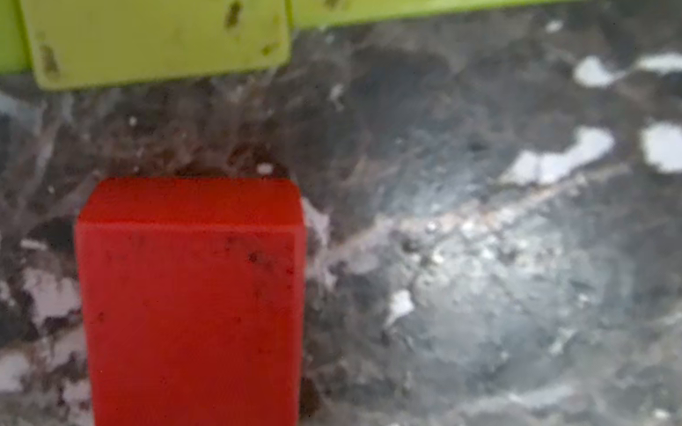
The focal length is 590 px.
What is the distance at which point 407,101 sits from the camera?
85mm

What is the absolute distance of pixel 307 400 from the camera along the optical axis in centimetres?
10.4

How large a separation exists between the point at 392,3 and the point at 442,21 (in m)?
0.02

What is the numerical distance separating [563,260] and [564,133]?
0.02m

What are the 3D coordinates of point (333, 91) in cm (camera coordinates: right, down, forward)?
(-0.2, -1.6, 8.3)

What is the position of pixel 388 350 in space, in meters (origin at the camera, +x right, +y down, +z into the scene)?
(0.006, 0.020, 0.101)

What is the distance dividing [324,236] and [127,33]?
0.04m

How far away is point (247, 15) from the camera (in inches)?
2.45

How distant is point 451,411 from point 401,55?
57 mm

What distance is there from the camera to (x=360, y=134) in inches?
3.38

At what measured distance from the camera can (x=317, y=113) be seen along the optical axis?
0.274ft

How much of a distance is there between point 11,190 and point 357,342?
59mm

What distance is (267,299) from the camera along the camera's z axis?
0.247 feet

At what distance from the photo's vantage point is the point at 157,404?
79mm

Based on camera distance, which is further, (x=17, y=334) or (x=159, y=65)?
(x=17, y=334)

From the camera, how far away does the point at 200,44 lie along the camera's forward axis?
0.06 m

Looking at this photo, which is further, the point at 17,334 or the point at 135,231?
the point at 17,334

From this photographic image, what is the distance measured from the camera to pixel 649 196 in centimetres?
9.6

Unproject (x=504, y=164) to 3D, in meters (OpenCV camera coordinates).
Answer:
(0.022, -0.007, 0.091)

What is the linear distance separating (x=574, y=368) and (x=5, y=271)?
9.2cm
